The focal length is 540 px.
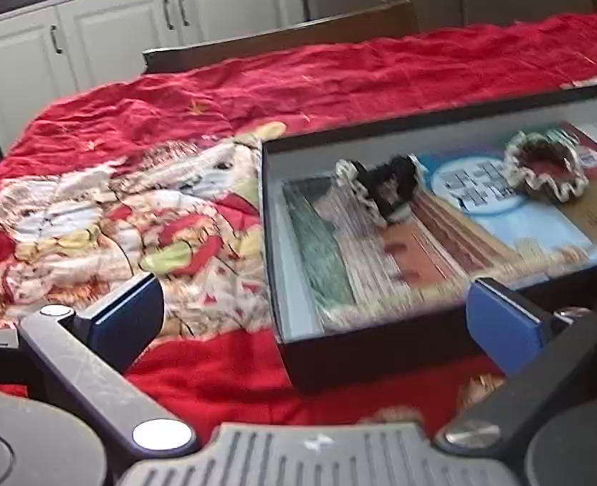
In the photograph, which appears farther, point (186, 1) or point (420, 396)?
point (186, 1)

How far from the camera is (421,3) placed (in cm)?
140.2

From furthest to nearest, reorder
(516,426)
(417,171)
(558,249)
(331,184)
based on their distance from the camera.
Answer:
(331,184), (417,171), (558,249), (516,426)

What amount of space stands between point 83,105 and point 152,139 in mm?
179

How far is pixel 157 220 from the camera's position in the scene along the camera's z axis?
41.5 cm

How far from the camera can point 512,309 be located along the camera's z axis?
110 millimetres

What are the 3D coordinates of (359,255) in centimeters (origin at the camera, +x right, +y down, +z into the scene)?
(3.8, 0.8, 33.8)

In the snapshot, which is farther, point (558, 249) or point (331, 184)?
point (331, 184)

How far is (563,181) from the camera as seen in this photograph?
1.130 feet

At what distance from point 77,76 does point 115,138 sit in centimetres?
150.7

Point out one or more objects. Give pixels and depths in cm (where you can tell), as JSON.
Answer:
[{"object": "shallow black box", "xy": [499, 109], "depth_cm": 41.7}, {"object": "brown-and-cream scrunchie", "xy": [545, 163]}, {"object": "black scrunchie", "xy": [384, 181]}, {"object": "book", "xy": [477, 220], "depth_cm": 34.6}]

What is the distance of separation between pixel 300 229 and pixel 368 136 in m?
0.106

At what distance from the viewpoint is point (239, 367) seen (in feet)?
0.937

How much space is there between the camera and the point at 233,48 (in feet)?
2.776

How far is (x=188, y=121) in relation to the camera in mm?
558

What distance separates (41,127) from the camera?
23.60 inches

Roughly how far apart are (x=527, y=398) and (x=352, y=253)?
0.886 feet

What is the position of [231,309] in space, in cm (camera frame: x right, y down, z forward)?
(-4.0, 4.1, 32.0)
